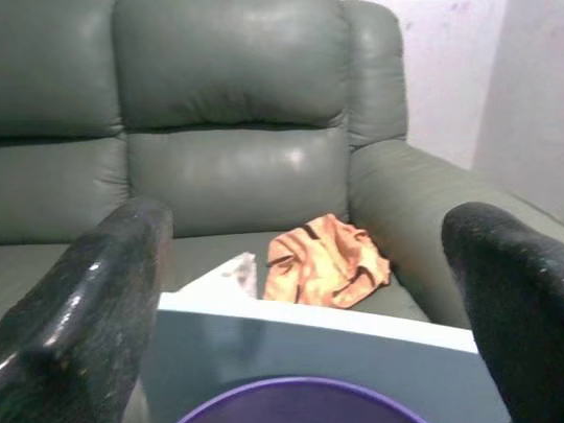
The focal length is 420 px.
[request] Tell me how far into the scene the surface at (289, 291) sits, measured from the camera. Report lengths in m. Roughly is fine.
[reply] 0.79
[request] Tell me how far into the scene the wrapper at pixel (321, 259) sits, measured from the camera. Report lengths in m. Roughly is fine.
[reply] 0.84
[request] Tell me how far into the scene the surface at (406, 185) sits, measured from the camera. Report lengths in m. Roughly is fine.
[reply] 0.87
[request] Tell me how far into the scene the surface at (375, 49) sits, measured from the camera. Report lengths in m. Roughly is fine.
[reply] 1.01
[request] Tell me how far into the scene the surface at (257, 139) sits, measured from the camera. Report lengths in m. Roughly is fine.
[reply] 0.97
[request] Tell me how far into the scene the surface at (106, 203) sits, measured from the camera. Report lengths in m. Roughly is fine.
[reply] 0.94
